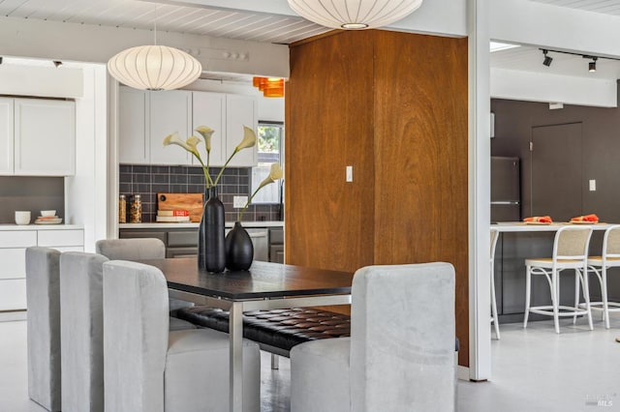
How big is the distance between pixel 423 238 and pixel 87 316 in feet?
8.14

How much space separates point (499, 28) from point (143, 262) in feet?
8.87

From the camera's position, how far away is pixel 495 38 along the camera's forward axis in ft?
17.1

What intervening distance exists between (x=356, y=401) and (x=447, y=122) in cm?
267

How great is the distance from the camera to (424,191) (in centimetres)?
539

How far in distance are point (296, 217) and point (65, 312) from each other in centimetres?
285

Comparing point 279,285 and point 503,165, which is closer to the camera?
point 279,285

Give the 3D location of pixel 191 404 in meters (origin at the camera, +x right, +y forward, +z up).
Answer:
(-0.49, 3.32, -0.82)

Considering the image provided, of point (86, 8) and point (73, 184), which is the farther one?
point (73, 184)

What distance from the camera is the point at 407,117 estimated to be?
545 cm

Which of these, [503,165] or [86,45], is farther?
[503,165]

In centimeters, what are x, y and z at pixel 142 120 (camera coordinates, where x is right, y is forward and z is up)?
(-168, 809, 86)

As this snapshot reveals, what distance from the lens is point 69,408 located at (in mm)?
3920

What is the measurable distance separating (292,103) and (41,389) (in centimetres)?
323

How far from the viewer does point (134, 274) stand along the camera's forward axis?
3.24 m

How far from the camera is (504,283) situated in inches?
280

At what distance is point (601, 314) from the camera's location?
8.18 metres

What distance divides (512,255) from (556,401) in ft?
9.35

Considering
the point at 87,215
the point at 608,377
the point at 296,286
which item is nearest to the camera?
the point at 296,286

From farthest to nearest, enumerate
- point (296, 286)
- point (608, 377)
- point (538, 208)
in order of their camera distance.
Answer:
point (538, 208) > point (608, 377) > point (296, 286)

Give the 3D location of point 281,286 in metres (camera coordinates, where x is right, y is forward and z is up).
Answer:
(-0.12, 3.51, -0.35)

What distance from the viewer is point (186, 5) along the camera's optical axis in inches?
167

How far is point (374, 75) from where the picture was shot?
18.4 ft
